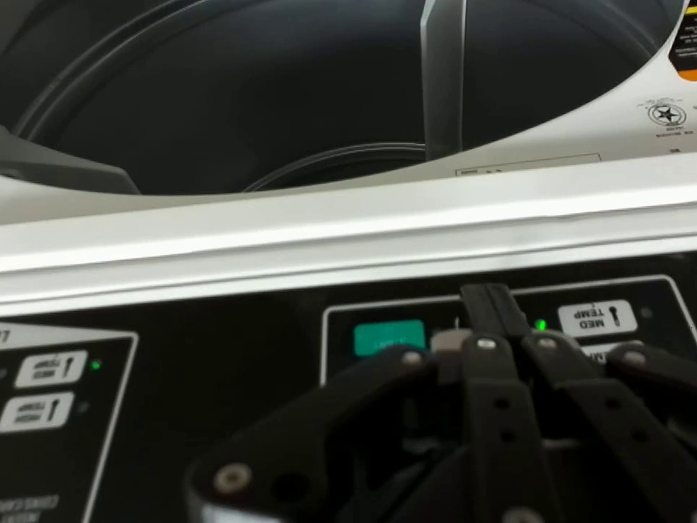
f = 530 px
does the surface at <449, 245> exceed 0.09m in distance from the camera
Yes

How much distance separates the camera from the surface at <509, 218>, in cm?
20.7cm

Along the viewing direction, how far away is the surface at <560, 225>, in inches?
7.9in

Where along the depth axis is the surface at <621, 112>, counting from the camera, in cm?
26.2cm

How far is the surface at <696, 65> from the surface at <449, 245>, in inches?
7.5in

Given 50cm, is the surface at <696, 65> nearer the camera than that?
Yes

